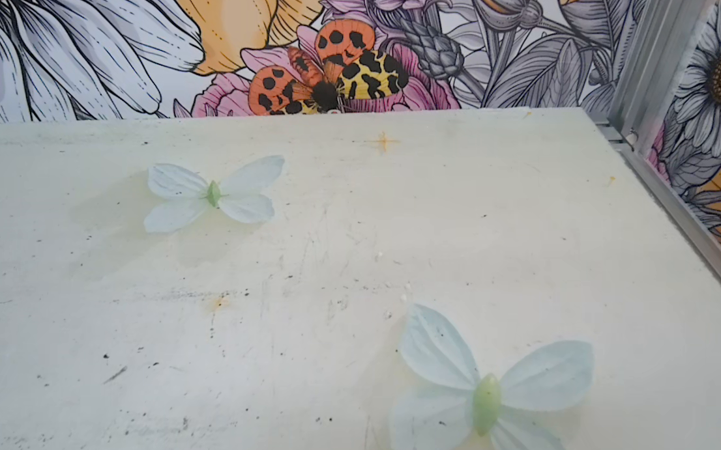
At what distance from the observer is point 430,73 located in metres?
0.428

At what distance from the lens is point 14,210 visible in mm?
337

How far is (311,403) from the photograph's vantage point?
214 mm

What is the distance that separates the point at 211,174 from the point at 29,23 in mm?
202

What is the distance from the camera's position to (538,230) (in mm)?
294

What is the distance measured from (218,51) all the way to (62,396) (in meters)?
0.294

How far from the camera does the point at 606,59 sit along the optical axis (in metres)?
0.418

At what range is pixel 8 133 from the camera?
16.40 inches

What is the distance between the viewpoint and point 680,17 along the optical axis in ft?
1.211

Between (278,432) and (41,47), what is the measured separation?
0.389m

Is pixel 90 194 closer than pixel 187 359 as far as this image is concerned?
No

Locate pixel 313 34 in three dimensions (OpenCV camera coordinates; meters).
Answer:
(-0.039, -0.158, 0.408)

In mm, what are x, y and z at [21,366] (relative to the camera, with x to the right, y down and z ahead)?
(-173, 69, 240)

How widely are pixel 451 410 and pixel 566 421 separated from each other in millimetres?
56

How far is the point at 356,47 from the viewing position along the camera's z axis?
1.362 feet

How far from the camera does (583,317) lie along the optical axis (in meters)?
0.240

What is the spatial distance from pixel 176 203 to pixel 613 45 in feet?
1.355

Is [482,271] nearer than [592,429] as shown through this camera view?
No

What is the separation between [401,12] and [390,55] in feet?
0.121

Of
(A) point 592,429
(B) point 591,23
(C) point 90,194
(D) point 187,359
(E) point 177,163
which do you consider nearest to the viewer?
(A) point 592,429

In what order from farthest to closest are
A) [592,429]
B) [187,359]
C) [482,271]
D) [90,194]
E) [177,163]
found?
[177,163] > [90,194] > [482,271] > [187,359] > [592,429]

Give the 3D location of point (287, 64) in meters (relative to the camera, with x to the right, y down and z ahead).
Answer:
(-0.065, -0.138, 0.424)

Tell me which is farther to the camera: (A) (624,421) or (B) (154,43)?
(B) (154,43)
